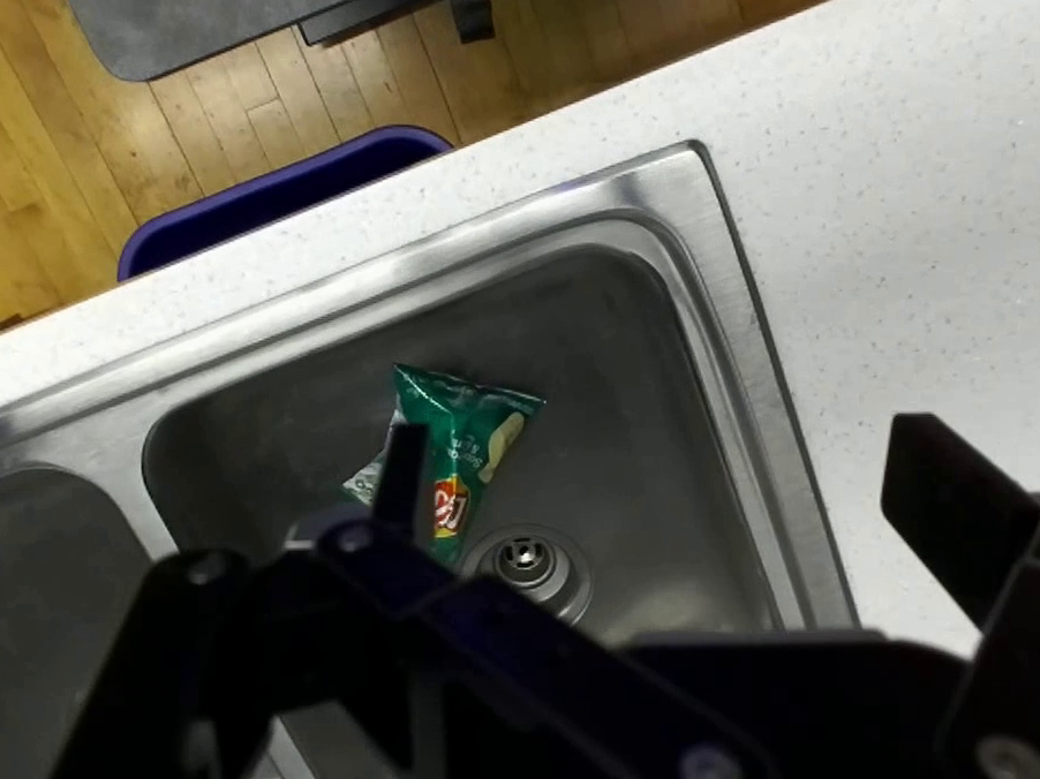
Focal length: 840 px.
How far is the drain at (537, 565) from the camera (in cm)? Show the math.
Actual size ≈ 10.7 cm
Opposite edges: (481, 539), (591, 590)
Size in the image = √((591 − 481)² + (590 − 539)²) = 121 px
Depth = focal length × actual size ÷ size in the image = 840 × 10.7 ÷ 121 = 74.3 cm
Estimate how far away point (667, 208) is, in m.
0.491
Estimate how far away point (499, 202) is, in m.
0.493
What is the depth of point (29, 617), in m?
0.712
